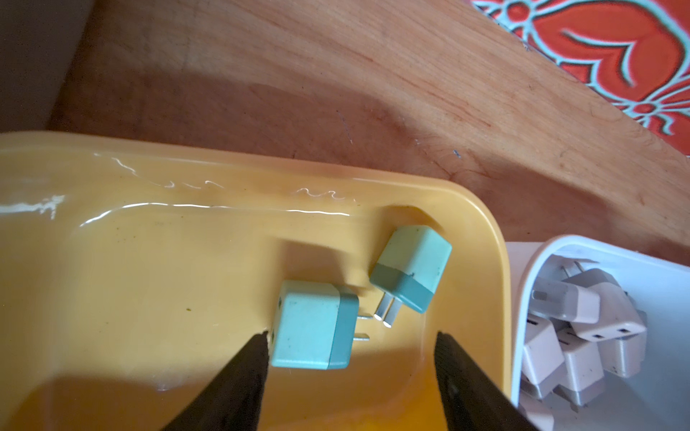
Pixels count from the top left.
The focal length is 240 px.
Query: Would it be wrong to say the part of the yellow tray at <154, 238> is in the right half of the picture?
Result: Yes.
Query: After spinning the image half a turn, is the yellow tray at <154, 238> on the right-hand side?
Result: Yes.
